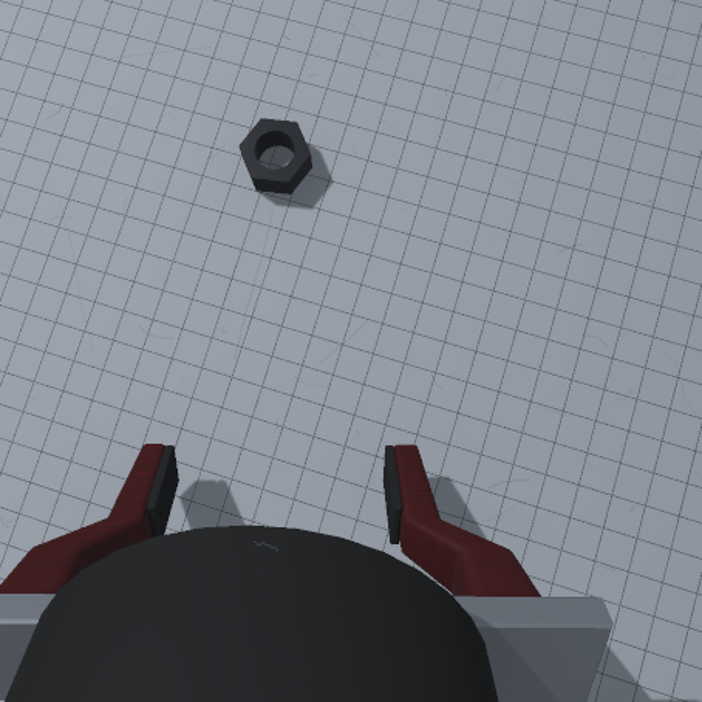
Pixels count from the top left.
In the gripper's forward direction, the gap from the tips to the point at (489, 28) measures 8cm.
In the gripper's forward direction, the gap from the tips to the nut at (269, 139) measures 6cm.
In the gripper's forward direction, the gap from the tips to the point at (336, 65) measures 7cm.
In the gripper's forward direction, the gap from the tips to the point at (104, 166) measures 6cm.
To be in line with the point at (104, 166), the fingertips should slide 5cm to the left.
